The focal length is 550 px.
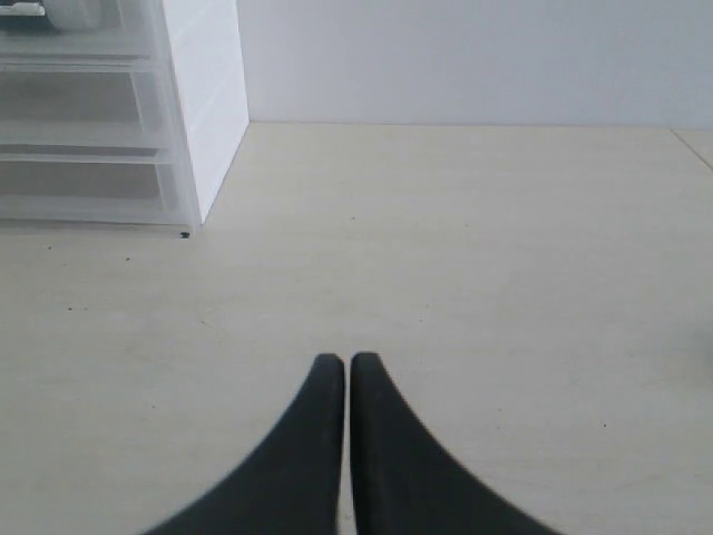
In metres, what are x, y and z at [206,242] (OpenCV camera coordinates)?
(-0.126, -0.002, 0.468)

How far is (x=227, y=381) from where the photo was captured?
0.344 m

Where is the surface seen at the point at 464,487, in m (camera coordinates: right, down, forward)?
(0.014, 0.031, 0.070)

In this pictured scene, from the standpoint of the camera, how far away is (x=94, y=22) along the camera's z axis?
391 millimetres

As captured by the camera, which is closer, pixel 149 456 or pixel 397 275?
pixel 149 456

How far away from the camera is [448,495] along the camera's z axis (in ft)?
0.221

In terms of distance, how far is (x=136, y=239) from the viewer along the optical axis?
471 millimetres

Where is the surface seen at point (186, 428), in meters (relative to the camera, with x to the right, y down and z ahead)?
(-0.096, 0.105, 0.316)

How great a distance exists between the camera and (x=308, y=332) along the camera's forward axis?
0.379 m

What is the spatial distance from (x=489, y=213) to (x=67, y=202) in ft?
1.226

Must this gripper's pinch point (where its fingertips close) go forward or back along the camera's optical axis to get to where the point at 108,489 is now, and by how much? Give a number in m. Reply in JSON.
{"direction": "forward", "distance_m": 0.165}

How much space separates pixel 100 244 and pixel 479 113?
443mm

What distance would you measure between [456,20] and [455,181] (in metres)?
0.184

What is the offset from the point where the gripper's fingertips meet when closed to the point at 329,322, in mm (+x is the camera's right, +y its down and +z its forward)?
(-18, 23, 267)

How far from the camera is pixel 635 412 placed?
0.327 meters

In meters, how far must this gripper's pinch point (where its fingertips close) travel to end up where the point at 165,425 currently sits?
0.236

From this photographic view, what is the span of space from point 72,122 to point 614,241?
45.5cm

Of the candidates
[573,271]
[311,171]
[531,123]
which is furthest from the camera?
[531,123]

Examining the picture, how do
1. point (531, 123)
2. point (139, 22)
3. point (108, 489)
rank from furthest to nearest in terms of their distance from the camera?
point (531, 123) → point (139, 22) → point (108, 489)

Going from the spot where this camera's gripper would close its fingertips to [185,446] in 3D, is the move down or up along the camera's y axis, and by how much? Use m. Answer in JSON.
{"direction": "down", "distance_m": 0.080}

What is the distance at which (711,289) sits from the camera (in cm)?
42.0

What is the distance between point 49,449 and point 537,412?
0.276 metres

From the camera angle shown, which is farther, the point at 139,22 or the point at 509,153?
the point at 509,153

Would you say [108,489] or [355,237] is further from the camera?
[355,237]

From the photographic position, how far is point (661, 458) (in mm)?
302

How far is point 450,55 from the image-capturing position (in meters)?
0.623

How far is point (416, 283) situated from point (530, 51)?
0.347 m
